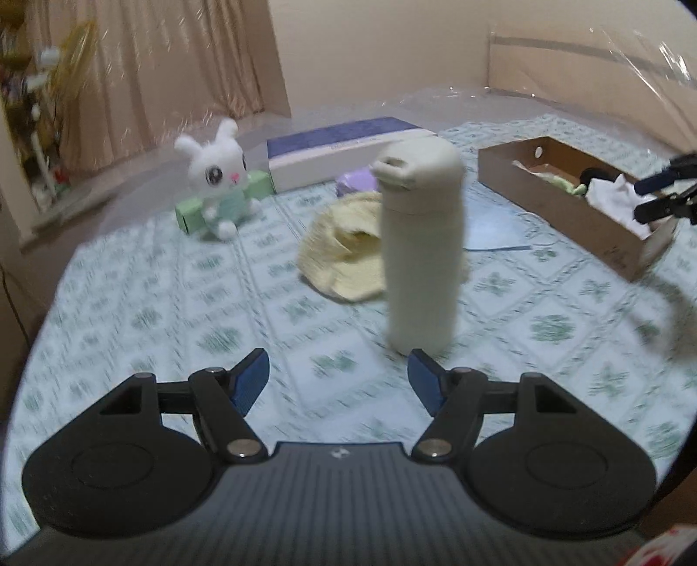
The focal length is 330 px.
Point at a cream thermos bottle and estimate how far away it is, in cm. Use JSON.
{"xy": [419, 175], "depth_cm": 18.6}
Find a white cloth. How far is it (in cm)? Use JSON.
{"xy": [615, 199], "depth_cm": 33.3}
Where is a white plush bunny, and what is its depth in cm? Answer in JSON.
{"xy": [218, 177], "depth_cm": 45.7}
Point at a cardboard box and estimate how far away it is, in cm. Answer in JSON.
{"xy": [593, 230], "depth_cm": 32.5}
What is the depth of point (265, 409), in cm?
25.8
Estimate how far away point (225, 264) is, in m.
0.450
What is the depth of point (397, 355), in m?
0.288
